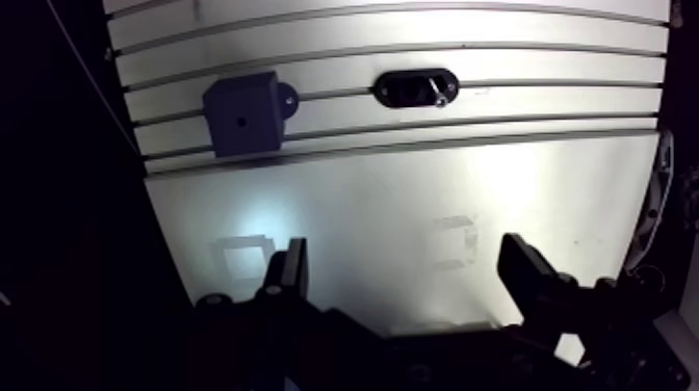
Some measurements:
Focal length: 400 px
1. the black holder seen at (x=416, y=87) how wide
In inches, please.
2 inches
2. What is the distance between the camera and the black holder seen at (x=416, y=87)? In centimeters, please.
46 centimeters
